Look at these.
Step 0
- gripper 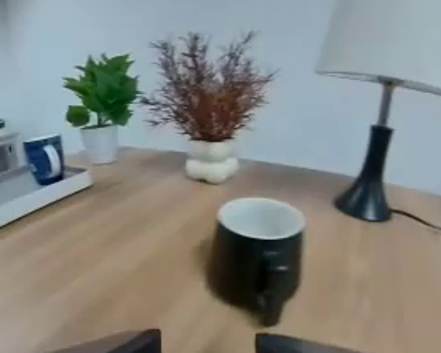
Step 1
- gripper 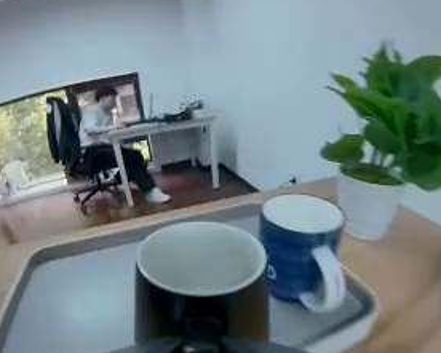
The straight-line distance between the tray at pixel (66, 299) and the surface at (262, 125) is 73.8 in.
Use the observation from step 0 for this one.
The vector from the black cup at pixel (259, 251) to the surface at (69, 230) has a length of 10.6 in.
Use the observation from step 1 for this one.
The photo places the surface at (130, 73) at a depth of 111.5 in.
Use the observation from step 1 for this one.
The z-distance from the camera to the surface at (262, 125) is 76.4 in.
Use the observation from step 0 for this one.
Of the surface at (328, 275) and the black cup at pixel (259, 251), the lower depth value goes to the black cup at pixel (259, 251).
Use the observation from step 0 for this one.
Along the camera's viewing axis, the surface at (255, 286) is 6.8 in out.
